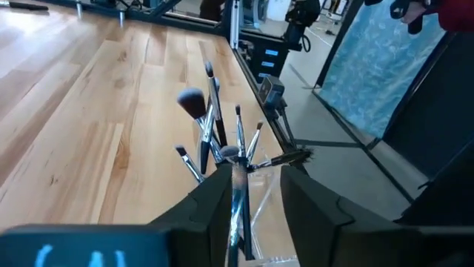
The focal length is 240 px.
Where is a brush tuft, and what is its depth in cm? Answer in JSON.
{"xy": [189, 100], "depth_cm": 20.4}
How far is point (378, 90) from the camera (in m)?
2.201
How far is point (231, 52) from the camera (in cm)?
68.4
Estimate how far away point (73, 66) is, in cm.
41.6
